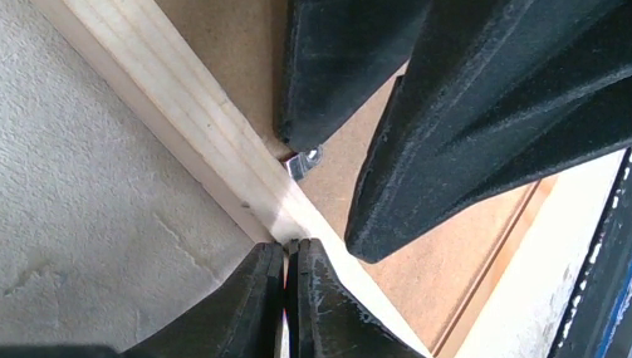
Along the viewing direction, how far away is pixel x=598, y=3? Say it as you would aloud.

Nine centimetres

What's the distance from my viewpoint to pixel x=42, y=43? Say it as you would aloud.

Twelve centimetres

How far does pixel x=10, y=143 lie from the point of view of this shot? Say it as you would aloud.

Twelve centimetres

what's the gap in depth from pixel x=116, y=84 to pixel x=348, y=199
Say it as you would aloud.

Six centimetres

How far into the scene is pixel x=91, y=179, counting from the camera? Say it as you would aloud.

Thirteen centimetres

